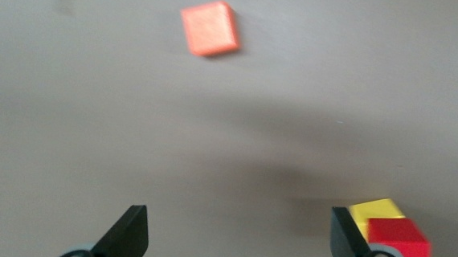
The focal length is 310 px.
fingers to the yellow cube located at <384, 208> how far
28.1 cm
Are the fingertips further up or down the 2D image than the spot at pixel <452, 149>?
down
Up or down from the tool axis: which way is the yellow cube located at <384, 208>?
down
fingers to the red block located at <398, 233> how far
24.1 cm
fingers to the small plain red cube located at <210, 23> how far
22.7 cm
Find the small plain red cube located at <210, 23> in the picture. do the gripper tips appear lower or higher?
lower
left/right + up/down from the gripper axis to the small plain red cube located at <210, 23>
left 4.4 cm, then up 12.5 cm
